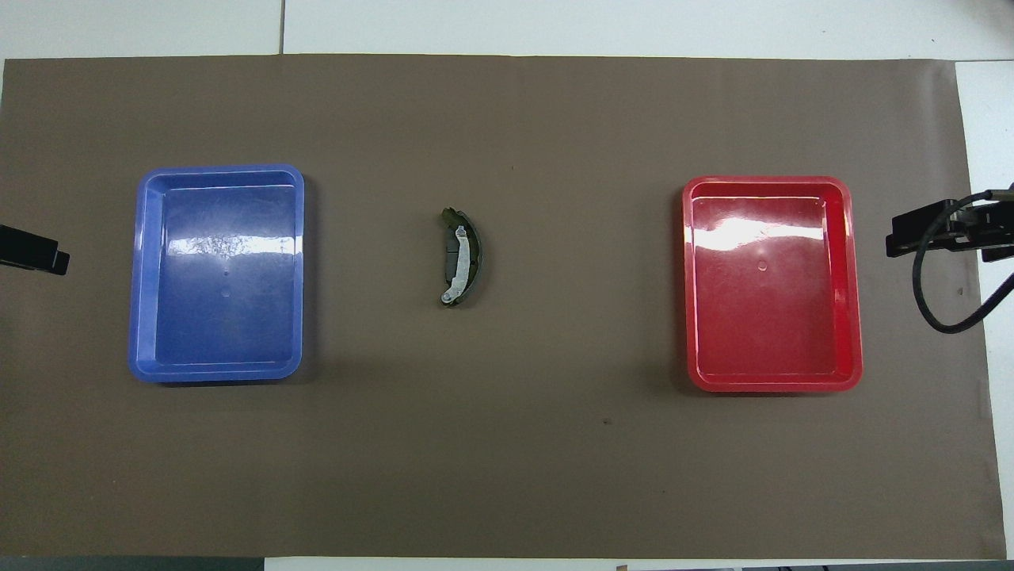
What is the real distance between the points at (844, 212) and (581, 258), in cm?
41.3
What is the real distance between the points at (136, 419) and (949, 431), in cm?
125.3
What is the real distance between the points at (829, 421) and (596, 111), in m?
0.610
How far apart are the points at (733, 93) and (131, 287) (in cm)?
100.4
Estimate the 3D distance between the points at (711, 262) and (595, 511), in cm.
42.5
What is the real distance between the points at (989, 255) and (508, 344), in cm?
57.5
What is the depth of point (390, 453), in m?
0.832
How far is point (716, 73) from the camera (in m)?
0.896
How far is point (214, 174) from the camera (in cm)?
85.3
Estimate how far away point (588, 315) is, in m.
0.850
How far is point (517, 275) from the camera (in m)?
0.861
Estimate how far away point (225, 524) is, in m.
0.812
